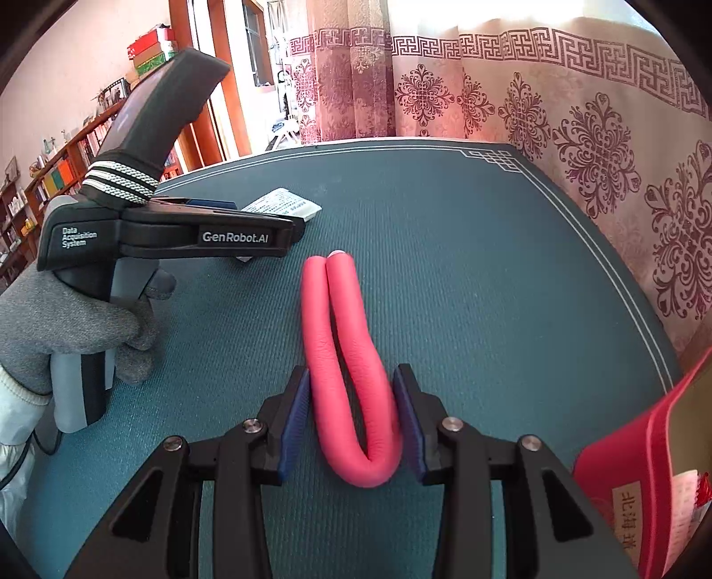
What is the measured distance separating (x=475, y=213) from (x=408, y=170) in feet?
0.324

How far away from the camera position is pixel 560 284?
153 millimetres

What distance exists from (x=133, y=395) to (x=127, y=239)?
0.110 metres

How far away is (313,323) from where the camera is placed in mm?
131

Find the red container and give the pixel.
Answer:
[623, 467]

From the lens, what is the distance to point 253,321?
15.7 cm

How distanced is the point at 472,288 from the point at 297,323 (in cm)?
10.9

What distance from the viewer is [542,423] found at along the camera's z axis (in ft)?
0.330

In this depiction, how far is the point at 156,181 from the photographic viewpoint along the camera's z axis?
86 mm

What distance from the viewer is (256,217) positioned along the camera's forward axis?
12.6 centimetres

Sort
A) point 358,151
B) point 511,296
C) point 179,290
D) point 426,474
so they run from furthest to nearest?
1. point 358,151
2. point 179,290
3. point 511,296
4. point 426,474

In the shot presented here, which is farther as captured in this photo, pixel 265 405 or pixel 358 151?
pixel 358 151

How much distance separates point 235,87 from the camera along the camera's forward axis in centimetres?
161.5

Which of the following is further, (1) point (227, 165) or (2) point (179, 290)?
(1) point (227, 165)

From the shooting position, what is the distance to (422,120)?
484mm

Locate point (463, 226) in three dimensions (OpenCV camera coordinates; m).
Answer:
(0.089, -0.061, 0.198)

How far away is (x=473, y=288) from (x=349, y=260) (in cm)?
7.9

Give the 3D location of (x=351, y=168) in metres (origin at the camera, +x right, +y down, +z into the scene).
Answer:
(0.001, -0.152, 0.279)
